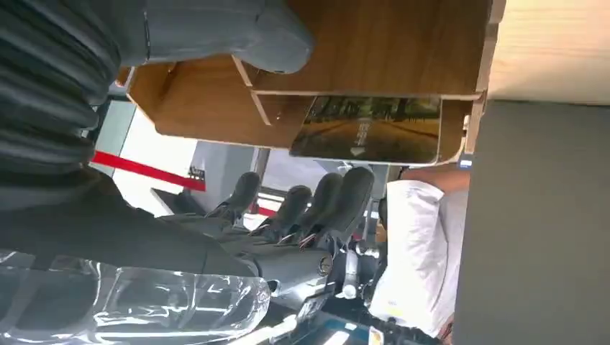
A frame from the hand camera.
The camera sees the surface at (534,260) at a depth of 24.0 centimeters.
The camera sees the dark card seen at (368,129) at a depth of 12.5 centimeters.
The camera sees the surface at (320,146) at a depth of 12.6 centimeters.
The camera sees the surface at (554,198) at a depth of 26.7 centimeters.
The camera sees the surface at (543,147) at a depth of 29.8 centimeters.
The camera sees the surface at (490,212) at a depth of 27.0 centimeters.
